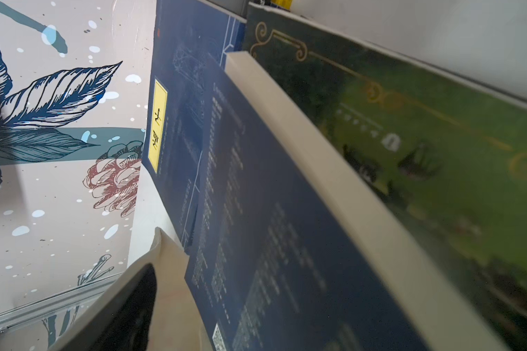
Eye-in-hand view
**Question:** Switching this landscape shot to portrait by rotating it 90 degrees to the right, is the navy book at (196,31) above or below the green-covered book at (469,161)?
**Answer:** above

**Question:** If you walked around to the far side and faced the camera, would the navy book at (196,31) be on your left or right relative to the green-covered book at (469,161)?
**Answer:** right

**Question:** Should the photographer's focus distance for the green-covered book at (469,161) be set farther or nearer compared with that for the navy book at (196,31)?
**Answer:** nearer

